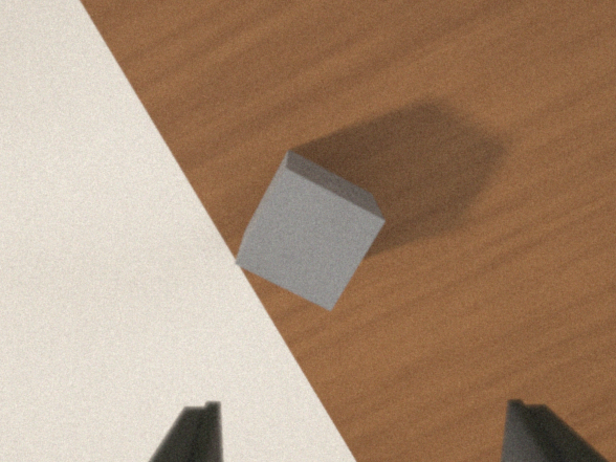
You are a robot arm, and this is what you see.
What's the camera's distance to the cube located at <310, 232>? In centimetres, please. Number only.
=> 18
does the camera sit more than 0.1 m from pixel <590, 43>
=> yes
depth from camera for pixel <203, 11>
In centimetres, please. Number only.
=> 19
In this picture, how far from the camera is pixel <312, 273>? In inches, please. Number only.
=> 7
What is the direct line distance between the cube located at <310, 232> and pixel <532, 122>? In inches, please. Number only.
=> 4
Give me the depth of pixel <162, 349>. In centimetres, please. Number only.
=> 23
